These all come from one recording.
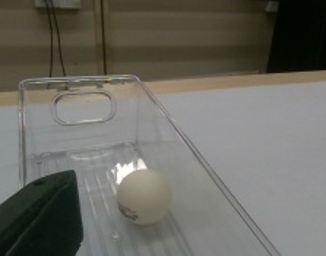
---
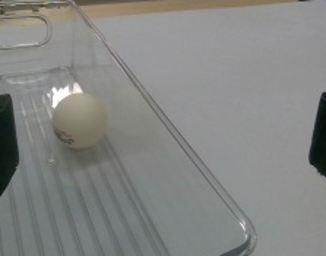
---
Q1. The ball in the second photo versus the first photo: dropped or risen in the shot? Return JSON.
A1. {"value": "risen"}

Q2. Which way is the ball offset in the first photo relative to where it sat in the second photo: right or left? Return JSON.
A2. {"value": "right"}

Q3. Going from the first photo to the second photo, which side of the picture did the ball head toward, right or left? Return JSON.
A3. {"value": "left"}

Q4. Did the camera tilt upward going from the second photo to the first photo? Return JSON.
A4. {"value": "yes"}

